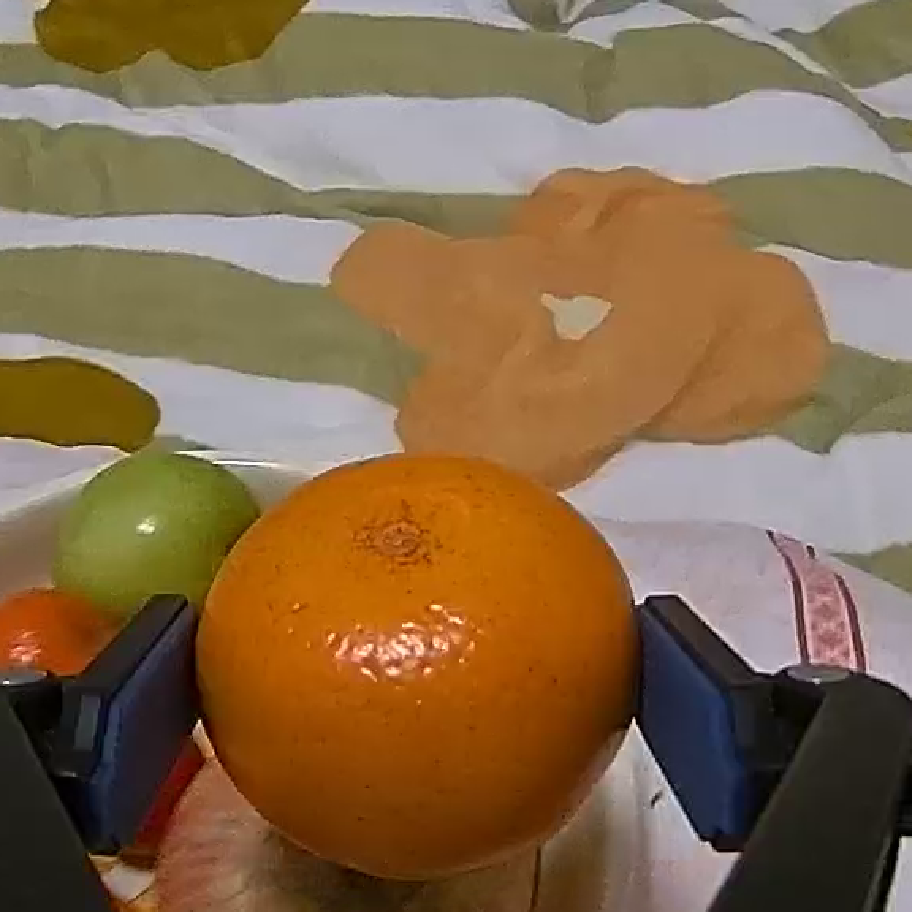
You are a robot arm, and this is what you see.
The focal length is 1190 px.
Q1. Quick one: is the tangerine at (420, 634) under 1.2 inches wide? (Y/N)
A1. N

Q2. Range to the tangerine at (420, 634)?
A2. ~4.7 inches

